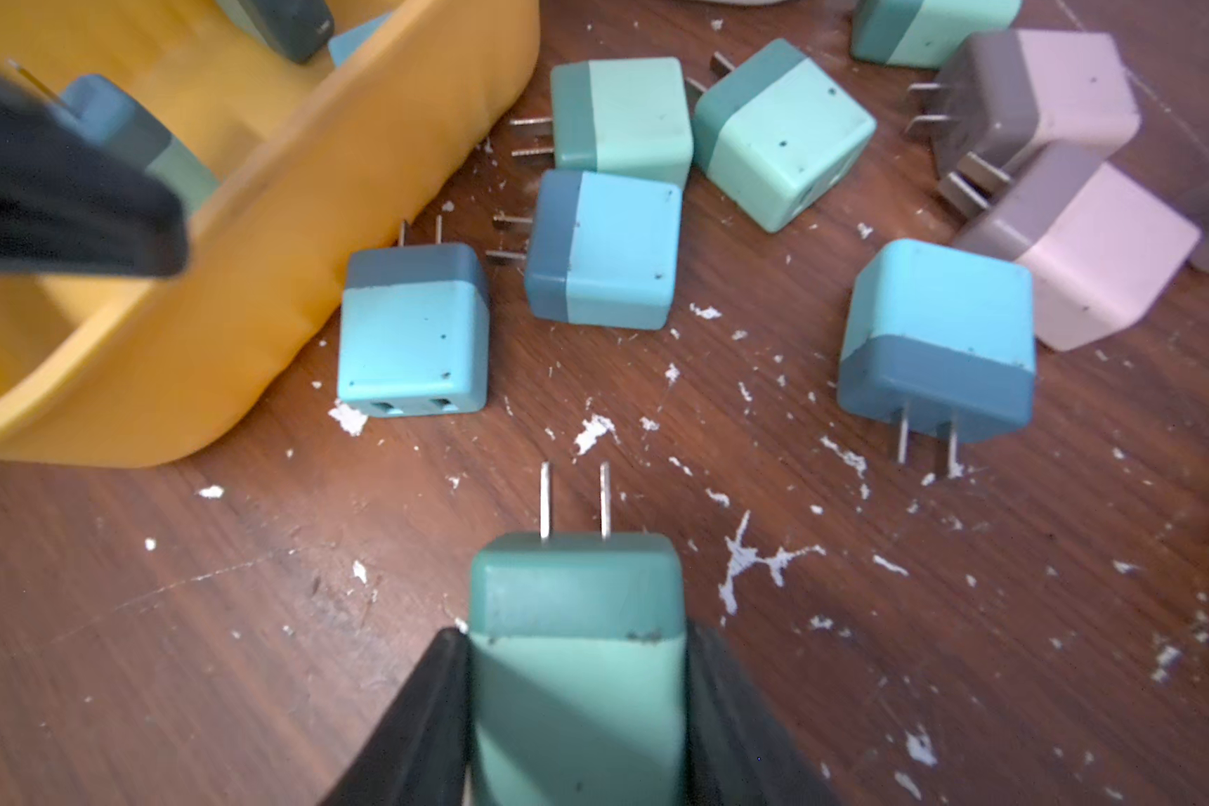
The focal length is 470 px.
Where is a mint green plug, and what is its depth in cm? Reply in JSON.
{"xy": [577, 625], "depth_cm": 9.2}
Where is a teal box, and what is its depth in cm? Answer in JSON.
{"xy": [784, 133], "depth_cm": 16.1}
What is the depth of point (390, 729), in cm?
6.9
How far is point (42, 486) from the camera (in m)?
0.170
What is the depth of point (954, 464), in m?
0.137
